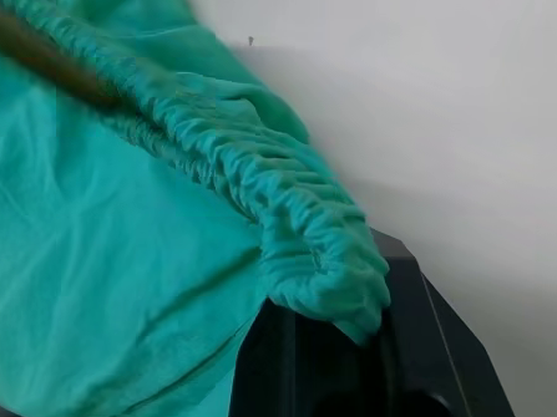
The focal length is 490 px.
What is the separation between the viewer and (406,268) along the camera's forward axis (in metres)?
0.07

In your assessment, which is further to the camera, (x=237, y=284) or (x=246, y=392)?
(x=237, y=284)

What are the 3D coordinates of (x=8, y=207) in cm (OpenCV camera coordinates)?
(-8.4, 0.0, 15.3)

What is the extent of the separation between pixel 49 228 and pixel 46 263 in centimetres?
1.1

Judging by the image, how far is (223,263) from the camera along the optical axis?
110 mm

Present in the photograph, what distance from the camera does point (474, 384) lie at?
6.0 centimetres

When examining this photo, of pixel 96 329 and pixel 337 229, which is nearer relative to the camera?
pixel 337 229

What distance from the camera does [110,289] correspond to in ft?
0.41

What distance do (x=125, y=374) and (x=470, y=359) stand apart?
8.4 cm

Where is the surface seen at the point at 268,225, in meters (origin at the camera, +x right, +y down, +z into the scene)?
(-0.001, 0.003, 0.070)

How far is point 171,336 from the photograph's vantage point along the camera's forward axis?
0.371 ft

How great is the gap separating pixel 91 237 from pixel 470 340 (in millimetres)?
103

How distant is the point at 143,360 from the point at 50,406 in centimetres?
3.0

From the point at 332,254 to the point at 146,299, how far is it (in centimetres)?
6.5

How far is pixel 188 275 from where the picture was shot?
0.11 m

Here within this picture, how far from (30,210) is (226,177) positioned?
10.1cm

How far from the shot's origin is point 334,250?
0.07 m

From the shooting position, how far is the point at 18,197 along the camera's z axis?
0.15m

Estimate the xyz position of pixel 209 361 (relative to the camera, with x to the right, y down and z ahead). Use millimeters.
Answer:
(-15, 34, 110)

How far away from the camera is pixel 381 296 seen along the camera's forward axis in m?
0.07
